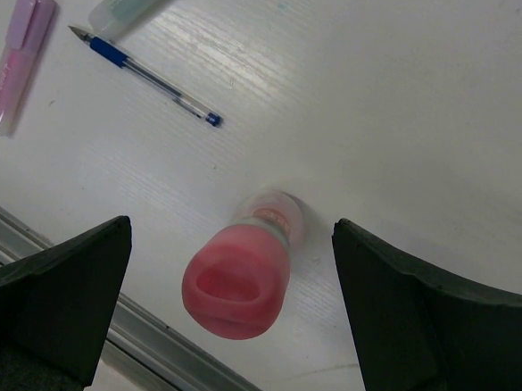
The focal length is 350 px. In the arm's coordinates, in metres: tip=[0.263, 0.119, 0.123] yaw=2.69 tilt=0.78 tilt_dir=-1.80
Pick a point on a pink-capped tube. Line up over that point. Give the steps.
Pink-capped tube: pixel (35, 9)
Going straight down, the gripper lands at: (234, 222)
Error right in the image ≈ -0.173 m
Error up in the image ≈ 0.133 m
Image right, in the arm's axes = (cos(yaw), sin(yaw)) = (cos(2.69), sin(2.69)) = (-0.900, 0.436)
Image up, in the arm's axes = (-sin(yaw), cos(yaw)) = (-0.436, -0.900)
Move = error right * image right + error up * image up = -0.173 * (-0.900, 0.436) + 0.133 * (-0.436, -0.900) = (0.098, -0.195) m
Target = tip + move = (0.263, 0.119) + (0.098, -0.195) = (0.361, -0.076) m
Distance to move = sqrt(0.098^2 + (-0.195)^2) = 0.218 m
Lined up to begin with (within 0.02 m)? 0.218 >= 0.02, so no
